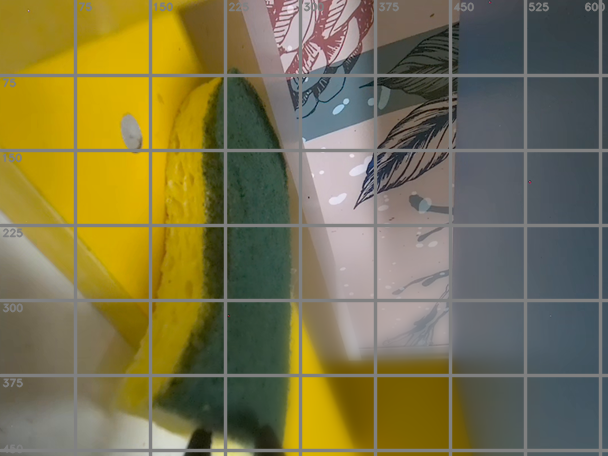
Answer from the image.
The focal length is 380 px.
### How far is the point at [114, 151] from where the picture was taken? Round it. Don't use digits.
Four inches.

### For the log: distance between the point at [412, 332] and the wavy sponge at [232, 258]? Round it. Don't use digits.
Thirty-three inches.

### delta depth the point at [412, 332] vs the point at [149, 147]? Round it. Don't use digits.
Thirty inches.

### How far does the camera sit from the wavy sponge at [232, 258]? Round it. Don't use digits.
Four inches.

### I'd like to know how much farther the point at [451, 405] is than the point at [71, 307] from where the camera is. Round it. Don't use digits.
Fifteen inches.

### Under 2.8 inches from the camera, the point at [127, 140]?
No.

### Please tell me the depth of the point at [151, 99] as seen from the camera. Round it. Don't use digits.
Four inches.

